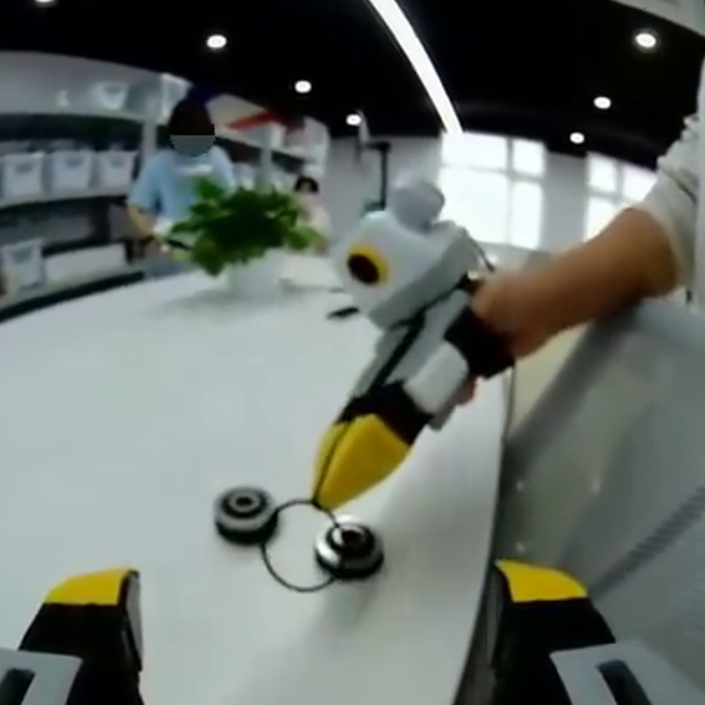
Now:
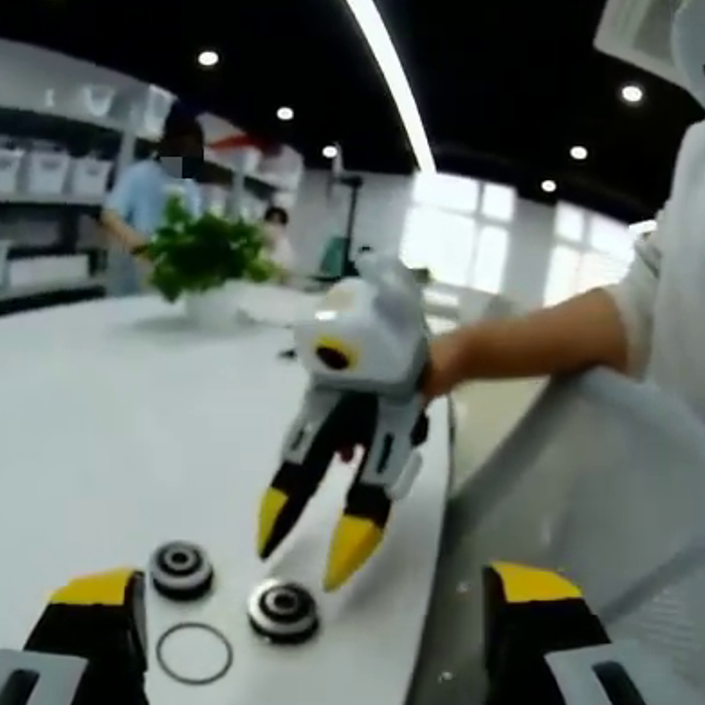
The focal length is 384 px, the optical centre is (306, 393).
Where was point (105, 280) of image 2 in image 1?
[143, 266]
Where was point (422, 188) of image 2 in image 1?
[451, 148]
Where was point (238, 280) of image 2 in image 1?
[279, 249]
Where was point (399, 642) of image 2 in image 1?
[463, 578]
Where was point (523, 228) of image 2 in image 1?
[556, 181]
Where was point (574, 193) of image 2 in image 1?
[602, 144]
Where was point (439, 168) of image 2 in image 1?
[465, 127]
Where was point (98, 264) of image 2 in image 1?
[134, 251]
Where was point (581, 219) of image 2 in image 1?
[613, 169]
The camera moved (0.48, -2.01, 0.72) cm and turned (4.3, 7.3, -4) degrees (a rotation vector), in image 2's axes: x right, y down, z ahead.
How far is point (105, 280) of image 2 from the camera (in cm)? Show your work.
Same point in image 1: (143, 266)
Lens distortion: too large to triangulate
Depth by eye ≈ 229.2 cm
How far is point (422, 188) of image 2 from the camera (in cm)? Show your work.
Same point in image 1: (451, 148)
Lens distortion: too large to triangulate
Depth by eye ≈ 416.0 cm
